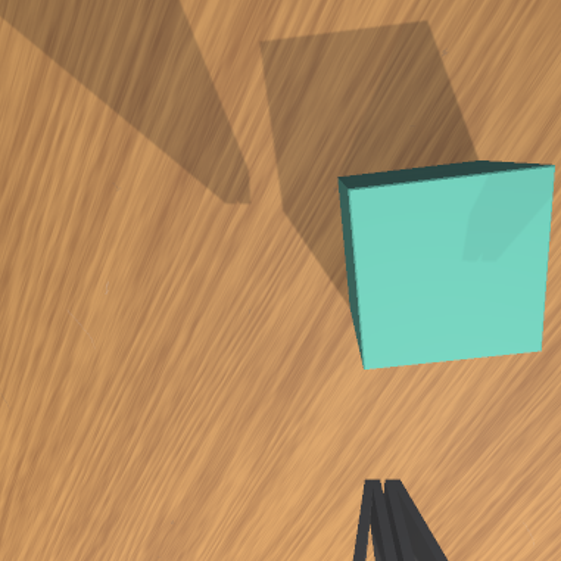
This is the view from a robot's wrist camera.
Check the distance from my fingertips to pixel <433, 189>. Give it in inches. Answer: 2.5
In the wrist cam, what up/down offset separates the end effector's pointing axis from the cube, in inches? Use signs: + is down. Answer: -1.6
Distance, please: fingertips to pixel <348, 402>. Give it in inches. Answer: 2.9
Should the hand be moved left or right to match up with the cube? Answer: right
Forward distance along the approach axis, fingertips to the cube, in inches? Answer: 1.1
